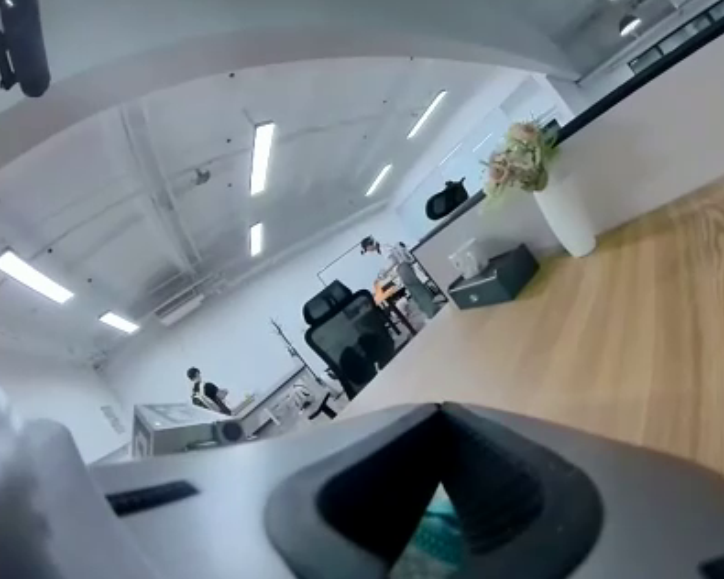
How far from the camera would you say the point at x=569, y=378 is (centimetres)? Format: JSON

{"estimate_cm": 25.3}

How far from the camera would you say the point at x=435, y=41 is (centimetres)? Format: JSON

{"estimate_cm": 150.3}

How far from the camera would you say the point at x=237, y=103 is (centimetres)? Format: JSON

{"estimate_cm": 267.7}

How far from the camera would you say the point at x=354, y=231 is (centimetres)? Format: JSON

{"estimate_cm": 568.9}

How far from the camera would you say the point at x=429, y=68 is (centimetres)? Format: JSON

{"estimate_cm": 342.9}

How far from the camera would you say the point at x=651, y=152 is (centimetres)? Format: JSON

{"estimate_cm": 29.4}

